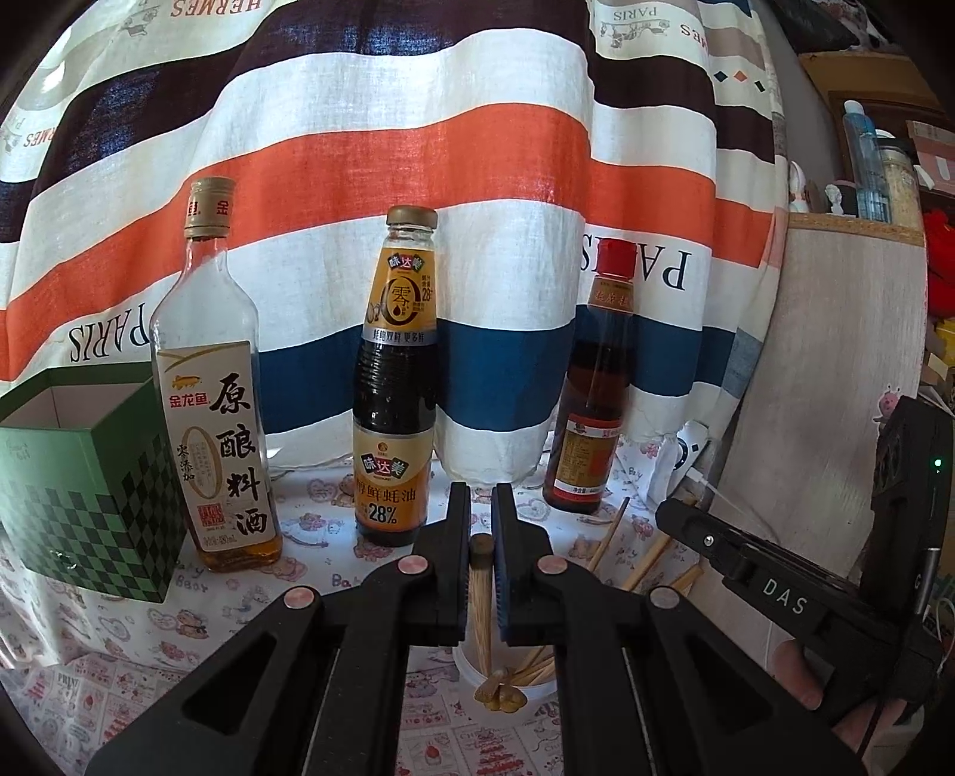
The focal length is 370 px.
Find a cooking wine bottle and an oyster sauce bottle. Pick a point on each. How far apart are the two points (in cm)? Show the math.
Cooking wine bottle: pixel (215, 382), depth ≈ 16.8 cm
Oyster sauce bottle: pixel (397, 382), depth ≈ 23.2 cm
Difference in the image plane ≈ 9.5 cm
Depth difference = 23.2 - 16.8 = 6.4 cm
Total distance = sqrt(difference in the image plane^2 + depth difference^2) = sqrt(9.5^2 + 6.4^2) = 11.5 cm
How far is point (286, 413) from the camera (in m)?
0.248
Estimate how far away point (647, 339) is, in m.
0.299
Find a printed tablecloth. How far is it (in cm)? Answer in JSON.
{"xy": [251, 603], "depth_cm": 19.7}
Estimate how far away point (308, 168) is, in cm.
18.3
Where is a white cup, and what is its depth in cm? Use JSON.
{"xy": [472, 672], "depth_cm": 20.8}
